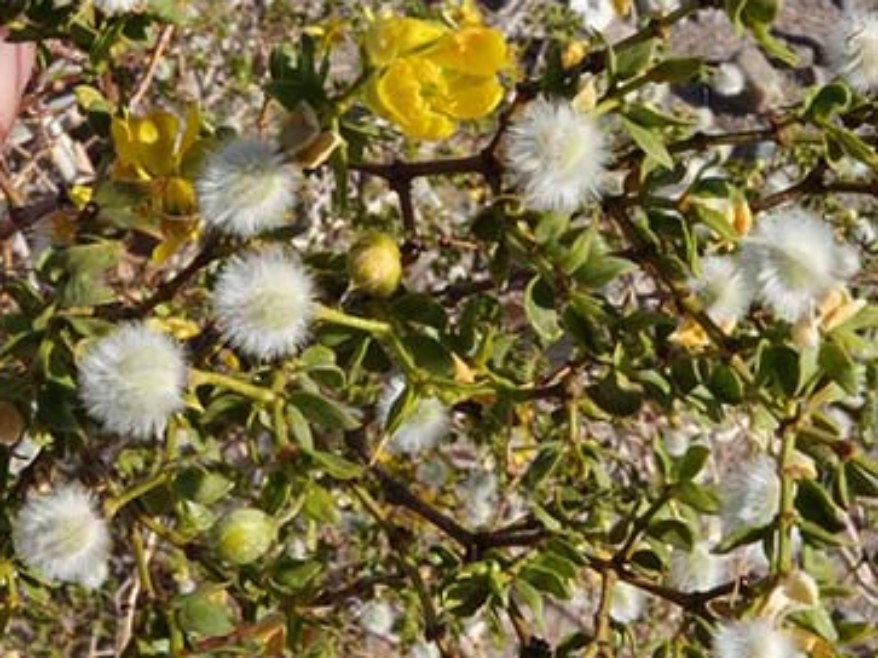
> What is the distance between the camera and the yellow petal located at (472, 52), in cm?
23.6 cm.
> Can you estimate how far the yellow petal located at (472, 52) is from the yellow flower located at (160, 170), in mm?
38 mm.
